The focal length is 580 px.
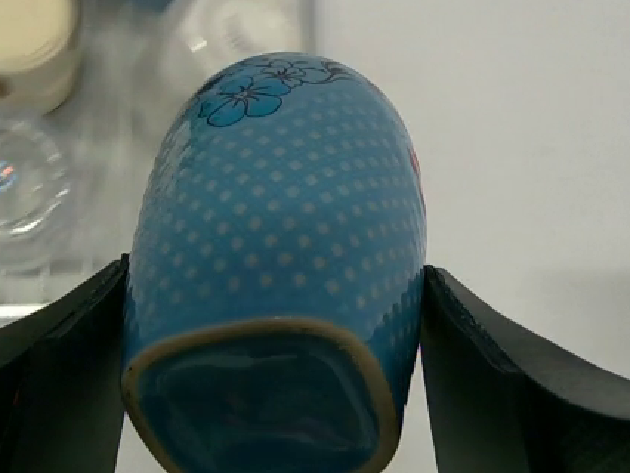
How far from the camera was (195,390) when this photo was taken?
0.358 feet

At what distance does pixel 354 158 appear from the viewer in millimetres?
128

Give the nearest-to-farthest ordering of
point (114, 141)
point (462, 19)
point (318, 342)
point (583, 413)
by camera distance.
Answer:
1. point (583, 413)
2. point (318, 342)
3. point (114, 141)
4. point (462, 19)

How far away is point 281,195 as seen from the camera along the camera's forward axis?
0.113 m

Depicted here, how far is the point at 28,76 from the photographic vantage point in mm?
271

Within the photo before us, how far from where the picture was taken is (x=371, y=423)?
0.111 meters

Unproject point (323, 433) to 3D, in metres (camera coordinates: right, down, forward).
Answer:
(0.002, 0.038, 0.113)

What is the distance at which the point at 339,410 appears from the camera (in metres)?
0.110

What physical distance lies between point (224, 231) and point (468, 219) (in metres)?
0.453

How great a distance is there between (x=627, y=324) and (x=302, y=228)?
61.7 cm

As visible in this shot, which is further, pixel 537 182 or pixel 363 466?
pixel 537 182

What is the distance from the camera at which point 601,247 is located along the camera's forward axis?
1.996 feet

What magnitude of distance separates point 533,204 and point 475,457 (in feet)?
1.669

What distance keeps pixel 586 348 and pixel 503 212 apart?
169mm

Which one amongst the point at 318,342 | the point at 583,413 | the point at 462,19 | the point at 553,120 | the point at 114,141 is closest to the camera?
the point at 583,413

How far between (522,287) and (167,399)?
0.503 m

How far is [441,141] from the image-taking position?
1.726ft

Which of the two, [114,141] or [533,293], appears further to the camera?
[533,293]

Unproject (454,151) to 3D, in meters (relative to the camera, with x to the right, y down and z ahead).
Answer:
(0.128, -0.079, 0.532)

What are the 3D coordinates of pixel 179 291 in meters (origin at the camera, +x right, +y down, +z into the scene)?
(-0.025, 0.010, 0.106)

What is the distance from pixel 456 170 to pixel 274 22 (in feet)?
0.959

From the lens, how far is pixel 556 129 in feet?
1.937

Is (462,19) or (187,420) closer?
(187,420)
